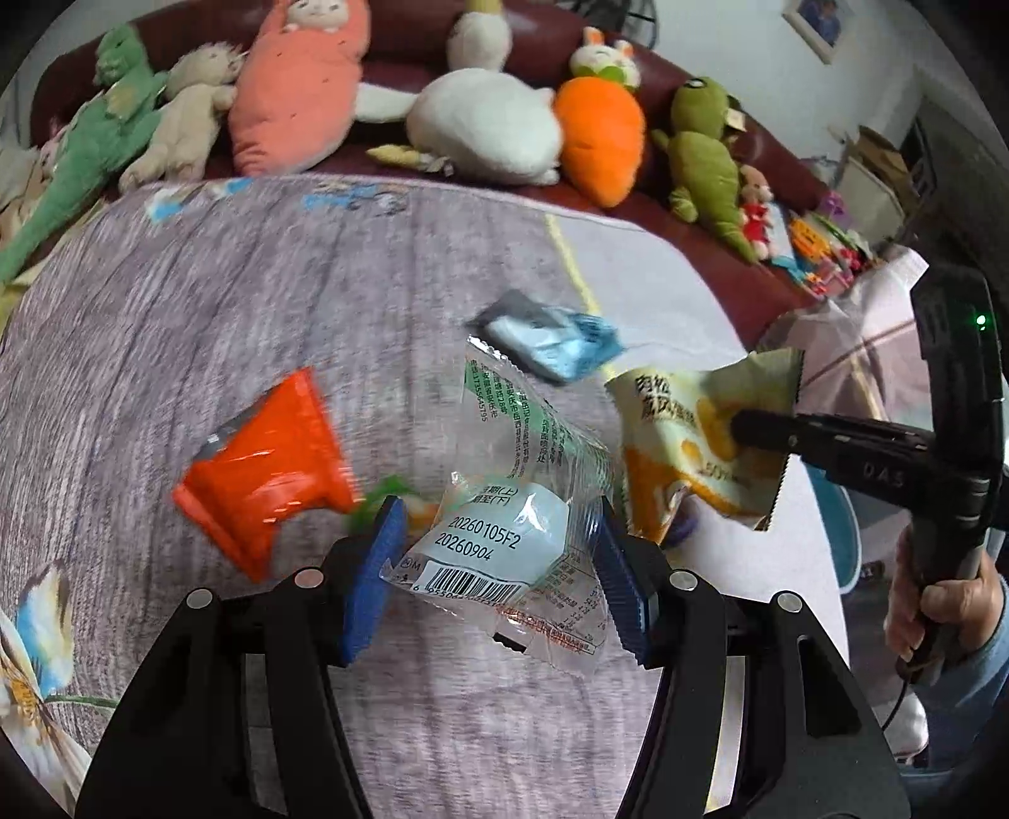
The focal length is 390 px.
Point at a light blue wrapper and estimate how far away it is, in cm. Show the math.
Position in the image: (555, 340)
Edges: (475, 317), (608, 361)
Size in pixels = sqrt((608 - 475)^2 + (361 - 317)^2) = 140 px
Real size ≈ 10.6 cm
Depth = focal length * real size / size in pixels = 390 * 10.6 / 140 = 29.5 cm
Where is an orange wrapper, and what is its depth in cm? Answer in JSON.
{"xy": [265, 466], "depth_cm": 15.7}
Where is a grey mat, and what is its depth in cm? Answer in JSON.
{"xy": [188, 302], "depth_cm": 24.1}
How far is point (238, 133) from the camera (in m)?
0.435
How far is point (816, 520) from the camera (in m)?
0.300
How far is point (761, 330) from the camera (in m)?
0.688
